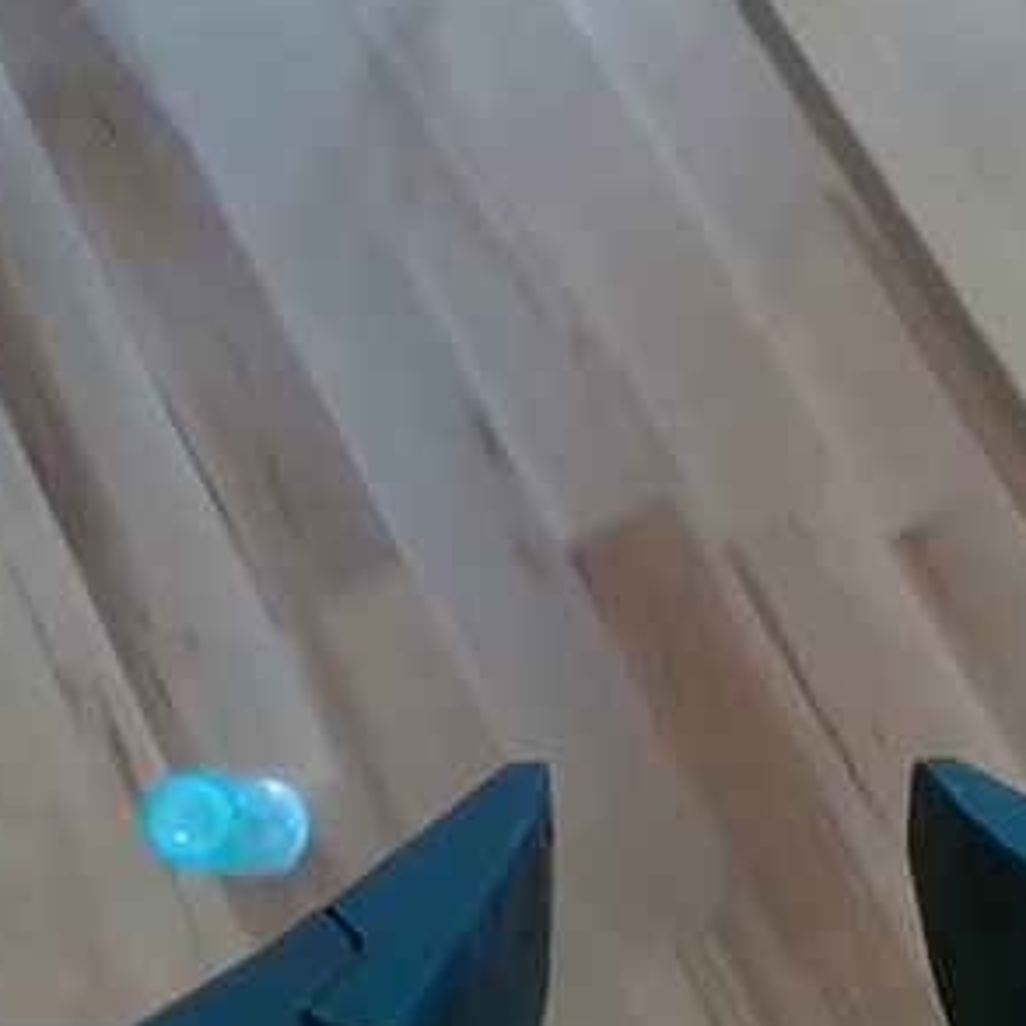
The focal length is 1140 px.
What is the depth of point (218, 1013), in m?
0.060
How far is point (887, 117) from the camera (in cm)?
22.1
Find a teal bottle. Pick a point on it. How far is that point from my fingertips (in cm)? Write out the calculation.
Where the fingertips would meet: at (750, 805), depth: about 10.9 cm
Teal bottle: at (229, 824), depth: about 27.1 cm
Forward = object depth - fingertip depth = 27.1 - 10.9 = 16.2 cm
Right of the fingertips: about -10.9 cm
Down from the fingertips: about 3.3 cm
Straight-line distance = sqrt(forward^2 + right^2 + down^2) = sqrt(16.2^2 + (-10.9)^2 + 3.3^2) = 19.8 cm
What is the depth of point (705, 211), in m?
0.381
